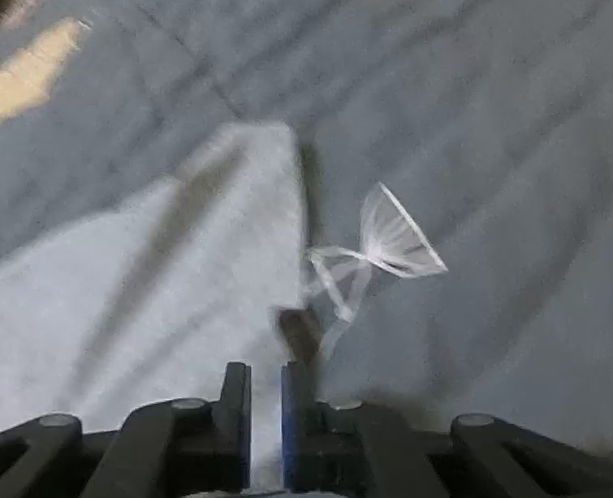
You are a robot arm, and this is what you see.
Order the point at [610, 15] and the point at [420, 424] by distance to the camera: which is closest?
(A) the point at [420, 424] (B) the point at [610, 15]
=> (A)
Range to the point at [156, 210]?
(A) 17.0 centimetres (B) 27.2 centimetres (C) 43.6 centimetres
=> (B)
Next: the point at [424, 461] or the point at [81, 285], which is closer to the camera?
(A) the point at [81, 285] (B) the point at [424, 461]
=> (B)
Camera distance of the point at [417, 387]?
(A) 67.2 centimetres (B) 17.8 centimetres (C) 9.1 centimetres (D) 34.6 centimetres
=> (B)
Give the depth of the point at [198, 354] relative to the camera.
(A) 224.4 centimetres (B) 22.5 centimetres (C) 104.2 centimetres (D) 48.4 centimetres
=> (B)
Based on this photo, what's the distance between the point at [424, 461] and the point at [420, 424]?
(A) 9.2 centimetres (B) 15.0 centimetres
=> (A)
